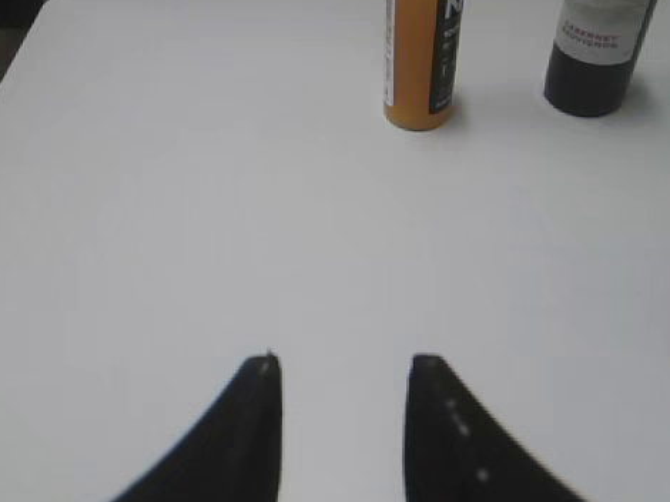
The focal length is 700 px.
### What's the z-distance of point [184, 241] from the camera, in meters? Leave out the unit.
0.432

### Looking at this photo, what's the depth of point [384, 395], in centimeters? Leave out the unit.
36.4

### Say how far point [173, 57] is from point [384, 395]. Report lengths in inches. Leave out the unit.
13.6

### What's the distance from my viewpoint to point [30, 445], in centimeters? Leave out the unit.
34.4

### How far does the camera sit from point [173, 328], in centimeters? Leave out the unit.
38.9

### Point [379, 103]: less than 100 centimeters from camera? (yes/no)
Yes.

